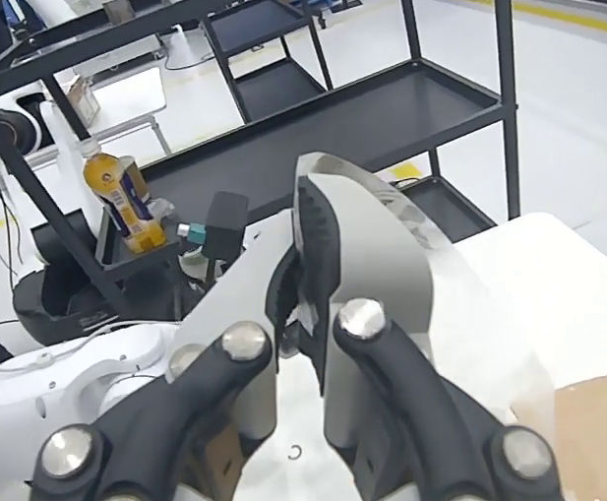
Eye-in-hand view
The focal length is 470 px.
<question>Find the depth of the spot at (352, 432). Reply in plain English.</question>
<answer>Maybe 9.4cm.</answer>
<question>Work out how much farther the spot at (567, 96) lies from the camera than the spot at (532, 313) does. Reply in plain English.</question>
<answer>139.1cm.</answer>
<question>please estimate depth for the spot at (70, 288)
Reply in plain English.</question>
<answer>147.2cm.</answer>
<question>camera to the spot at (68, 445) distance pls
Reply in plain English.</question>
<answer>That's 7.3cm.</answer>
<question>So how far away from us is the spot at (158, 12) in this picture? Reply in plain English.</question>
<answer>That's 59.1cm.</answer>
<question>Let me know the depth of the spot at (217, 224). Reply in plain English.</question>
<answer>The spot at (217, 224) sits about 37.7cm away.</answer>
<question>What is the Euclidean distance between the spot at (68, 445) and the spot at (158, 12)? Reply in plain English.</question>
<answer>My estimate is 63.3cm.</answer>
